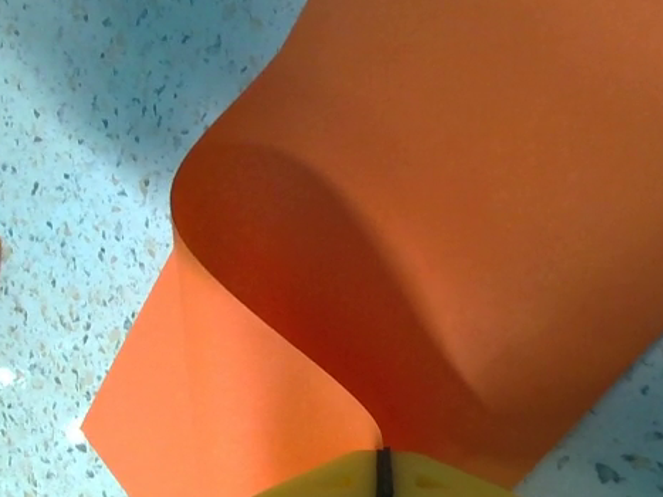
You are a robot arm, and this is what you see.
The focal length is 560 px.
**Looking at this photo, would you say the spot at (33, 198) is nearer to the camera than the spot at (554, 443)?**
No

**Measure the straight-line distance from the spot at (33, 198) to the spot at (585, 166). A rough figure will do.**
Straight line: 156 millimeters.

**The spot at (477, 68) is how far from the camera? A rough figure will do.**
102 millimeters.

